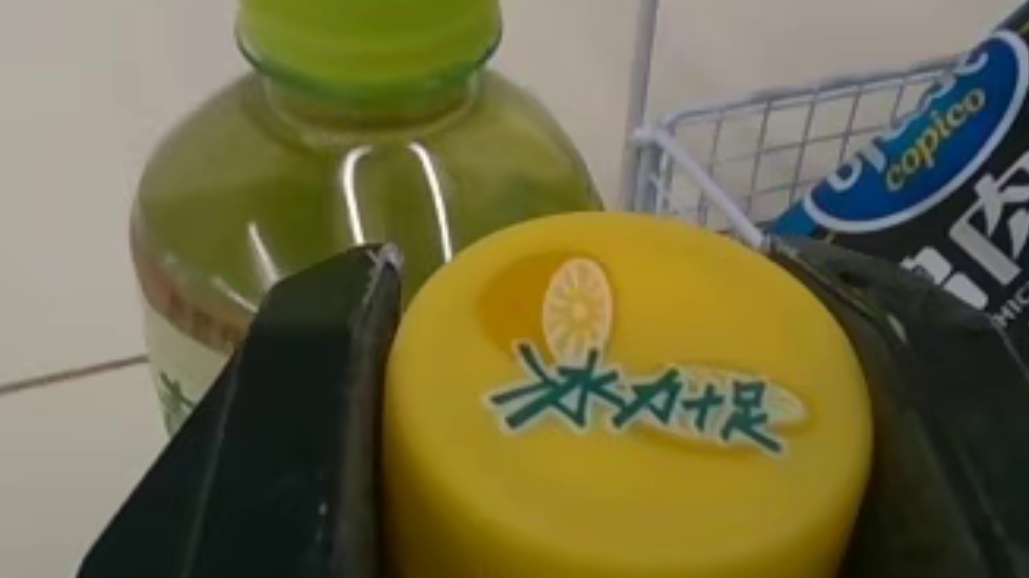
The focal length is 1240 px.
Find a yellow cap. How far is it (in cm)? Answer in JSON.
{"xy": [632, 427], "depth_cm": 7.6}
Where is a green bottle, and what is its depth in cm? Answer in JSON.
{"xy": [364, 127], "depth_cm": 13.2}
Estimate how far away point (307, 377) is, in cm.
7.5
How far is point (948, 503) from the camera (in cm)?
6.6
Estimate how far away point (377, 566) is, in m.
0.078
